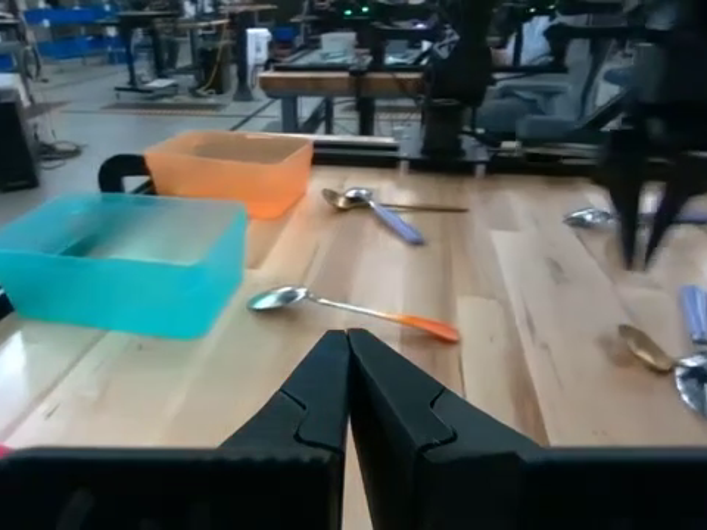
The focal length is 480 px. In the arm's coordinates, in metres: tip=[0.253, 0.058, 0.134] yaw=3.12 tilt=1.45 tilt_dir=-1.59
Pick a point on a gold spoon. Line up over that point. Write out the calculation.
Gold spoon: pixel (648, 352)
Spot straight below the gripper: below the picture
Error right in the picture ≈ 0.219 m
Error up in the picture ≈ 0.175 m
Picture right, in the arm's axes = (cos(yaw), sin(yaw)) = (cos(3.12), sin(3.12)) = (-1.000, 0.022)
Picture up, in the arm's axes = (-sin(yaw), cos(yaw)) = (-0.022, -1.000)
Move = error right × picture right + error up × picture up = 0.219 × (-1.000, 0.022) + 0.175 × (-0.022, -1.000) = (-0.223, -0.170) m
New position = tip + move = (0.253, 0.058) + (-0.223, -0.170) = (0.030, -0.112) m
Length of the move = √((-0.223)² + (-0.170)²) = 0.280 m
Already lined up (within 0.02 m)? 0.280 ≥ 0.02, so no
